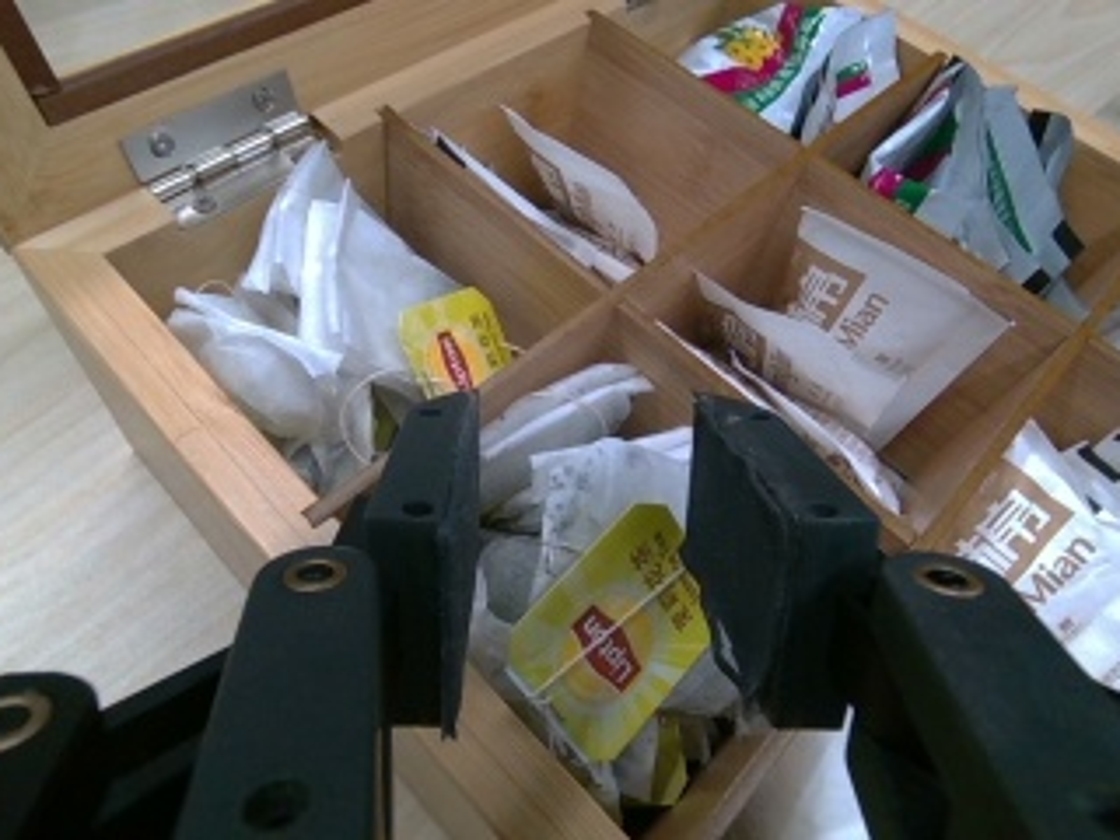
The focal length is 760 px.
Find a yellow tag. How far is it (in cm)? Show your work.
Pixel: (610, 638)
Opposite edges: (549, 708), (682, 568)
Span in pixels = √((682 - 549)² + (708 - 568)²) = 193 px
Actual span ≈ 2.7 cm
Distance = focal length · actual span / span in pixels = 760 · 2.7 / 193 = 10.6 cm
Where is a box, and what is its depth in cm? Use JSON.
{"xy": [404, 64], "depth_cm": 18.1}
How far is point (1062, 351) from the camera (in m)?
0.153
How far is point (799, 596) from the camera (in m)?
0.074
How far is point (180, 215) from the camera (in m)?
0.151
